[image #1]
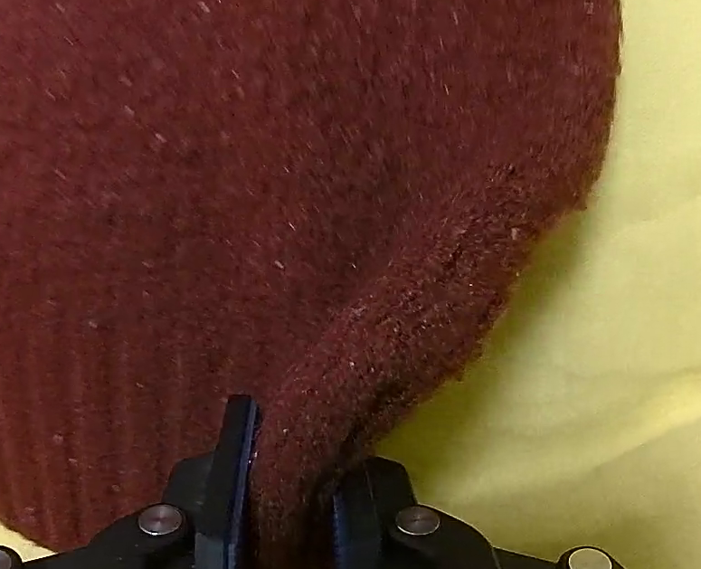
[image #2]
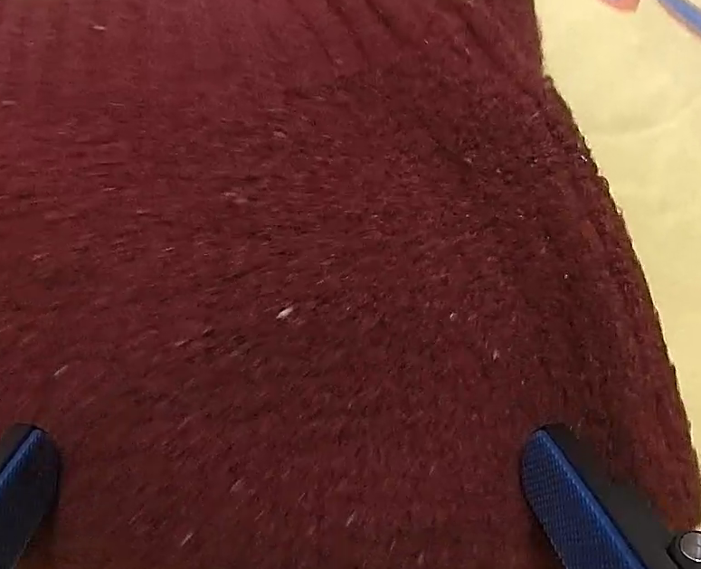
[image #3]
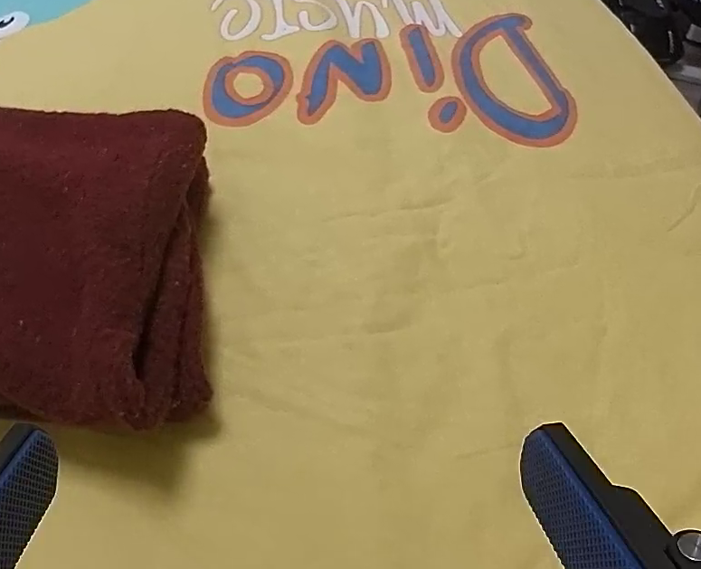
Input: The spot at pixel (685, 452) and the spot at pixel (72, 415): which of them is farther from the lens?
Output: the spot at pixel (685, 452)
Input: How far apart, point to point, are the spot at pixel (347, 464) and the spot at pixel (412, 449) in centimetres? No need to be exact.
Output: around 4 centimetres
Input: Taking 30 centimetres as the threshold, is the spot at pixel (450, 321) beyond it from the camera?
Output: yep
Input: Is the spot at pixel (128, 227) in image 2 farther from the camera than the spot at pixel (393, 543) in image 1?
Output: yep
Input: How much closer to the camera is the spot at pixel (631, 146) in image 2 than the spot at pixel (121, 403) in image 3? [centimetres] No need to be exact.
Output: 5 centimetres
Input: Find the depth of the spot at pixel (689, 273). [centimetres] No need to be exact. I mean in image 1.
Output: around 12 centimetres
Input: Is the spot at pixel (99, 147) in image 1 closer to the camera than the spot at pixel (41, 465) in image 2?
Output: nope
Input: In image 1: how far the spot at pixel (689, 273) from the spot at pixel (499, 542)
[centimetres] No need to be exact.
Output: around 8 centimetres
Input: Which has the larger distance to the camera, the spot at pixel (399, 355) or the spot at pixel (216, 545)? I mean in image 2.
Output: the spot at pixel (399, 355)
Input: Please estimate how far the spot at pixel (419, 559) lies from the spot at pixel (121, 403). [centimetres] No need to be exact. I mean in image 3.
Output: around 19 centimetres
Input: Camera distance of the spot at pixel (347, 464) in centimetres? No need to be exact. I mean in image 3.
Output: around 32 centimetres
